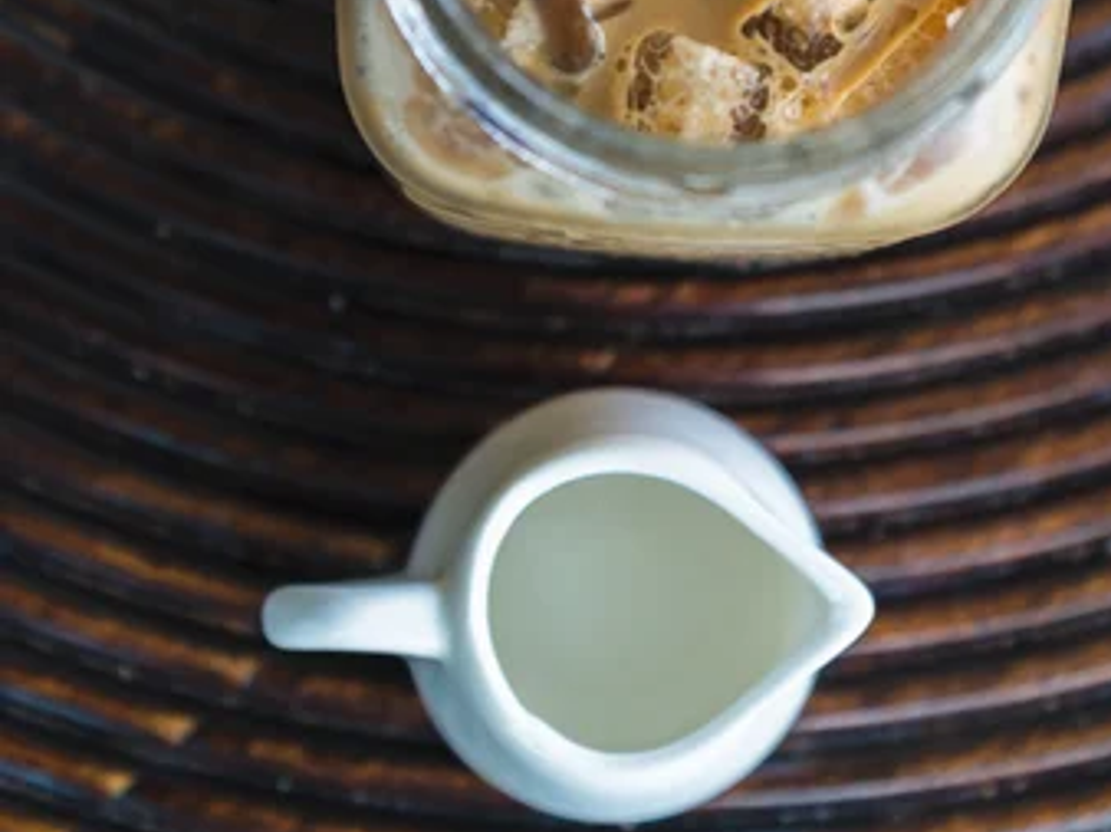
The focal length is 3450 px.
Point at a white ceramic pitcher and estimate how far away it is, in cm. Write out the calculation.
Position in the image: (606, 606)
Edge pixels: (264, 626), (862, 587)
Apparent size = √((862 − 264)² + (626 − 587)²) = 599 px
Real size ≈ 7.0 cm
Distance from the camera = focal length × real size / apparent size = 3450 × 7.0 / 599 = 40.3 cm
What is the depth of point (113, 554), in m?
0.44
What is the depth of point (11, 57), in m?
0.44
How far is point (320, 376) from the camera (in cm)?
44.0
